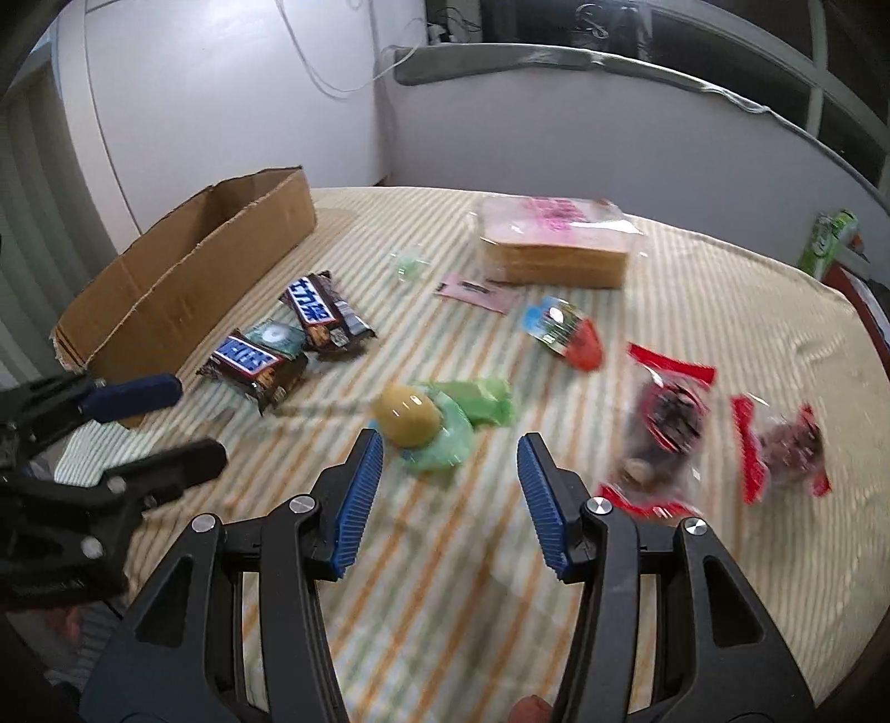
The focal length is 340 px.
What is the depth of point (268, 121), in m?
0.39
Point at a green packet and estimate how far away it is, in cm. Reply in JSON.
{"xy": [486, 400], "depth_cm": 15.8}
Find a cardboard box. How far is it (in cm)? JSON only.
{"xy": [205, 277], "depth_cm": 20.2}
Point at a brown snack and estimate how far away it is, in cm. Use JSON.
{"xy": [255, 370], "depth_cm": 15.7}
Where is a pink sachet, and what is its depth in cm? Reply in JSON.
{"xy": [483, 295], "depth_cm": 21.5}
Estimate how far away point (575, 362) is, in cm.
16.8
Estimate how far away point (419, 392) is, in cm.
14.7
